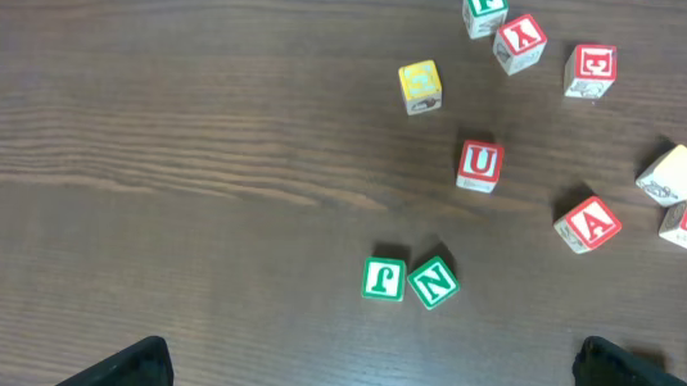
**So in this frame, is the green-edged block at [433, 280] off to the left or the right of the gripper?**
Right.

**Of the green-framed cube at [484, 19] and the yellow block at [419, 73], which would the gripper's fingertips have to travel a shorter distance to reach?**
The yellow block.

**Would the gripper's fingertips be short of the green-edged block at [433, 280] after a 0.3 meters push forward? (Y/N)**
N.

